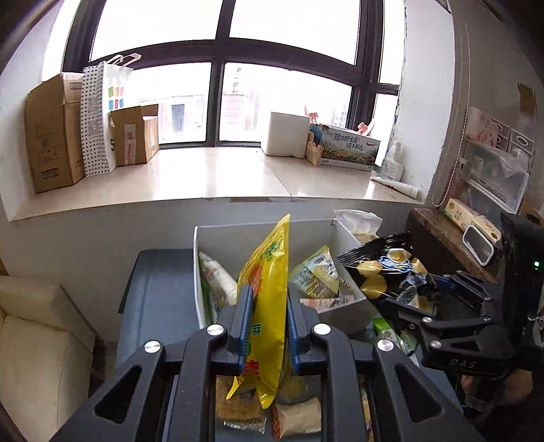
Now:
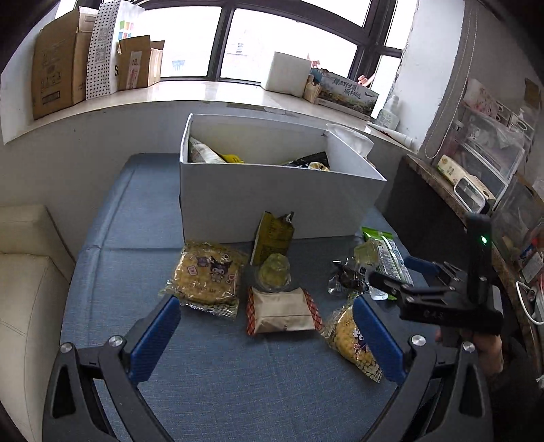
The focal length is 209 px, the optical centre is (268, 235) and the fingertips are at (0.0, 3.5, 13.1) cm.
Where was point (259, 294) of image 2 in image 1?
[282, 411]
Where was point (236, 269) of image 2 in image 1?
[261, 392]
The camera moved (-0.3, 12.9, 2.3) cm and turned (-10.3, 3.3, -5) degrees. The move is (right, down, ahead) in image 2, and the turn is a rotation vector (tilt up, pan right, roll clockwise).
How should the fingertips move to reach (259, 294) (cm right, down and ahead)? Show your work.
Same point in image 1: (282, 411)
Lens distortion: too large to triangulate
Depth ≈ 22.1 cm
Right of the camera ≈ -1.0 cm
Down from the camera ≈ 6.4 cm
Offset = (right, down, depth) - fingertips = (-1.0, 6.4, 22.1) - (0.0, 3.5, 13.1) = (-1.0, 2.9, 9.0) cm
Is that point where the fingertips would close? no
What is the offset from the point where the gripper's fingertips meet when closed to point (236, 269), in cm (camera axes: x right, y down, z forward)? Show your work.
Same point in image 1: (261, 392)
Lens distortion: too large to triangulate
Depth ≈ 23.8 cm
Right of the camera = (x - centre x) * depth / focal length = (236 - 268) * 23.8 / 209 = -3.6 cm
Down from the camera = (y - centre y) * depth / focal length = (269 - 235) * 23.8 / 209 = 3.9 cm
Offset = (right, down, depth) - fingertips = (-3.6, 3.9, 23.8) - (0.0, 3.5, 13.1) = (-3.6, 0.4, 10.7) cm
Is that point where the fingertips would close? no
